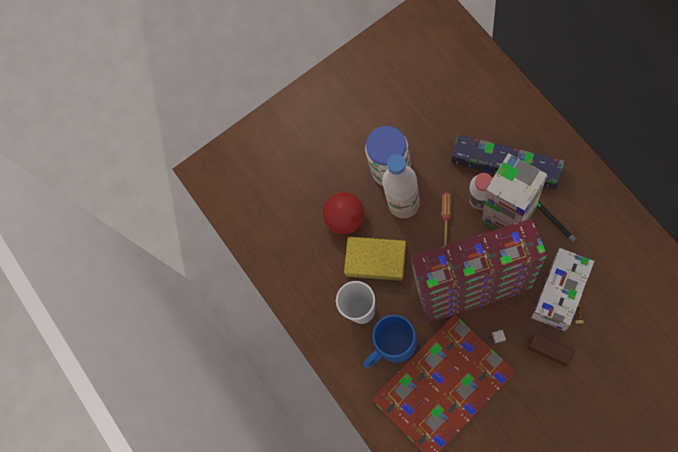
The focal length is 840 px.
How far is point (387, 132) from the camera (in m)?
1.499
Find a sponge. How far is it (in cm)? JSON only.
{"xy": [375, 258], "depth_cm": 154.8}
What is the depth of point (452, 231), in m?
1.578
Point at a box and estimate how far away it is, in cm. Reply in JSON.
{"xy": [496, 154], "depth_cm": 156.6}
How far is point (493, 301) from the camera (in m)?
1.521
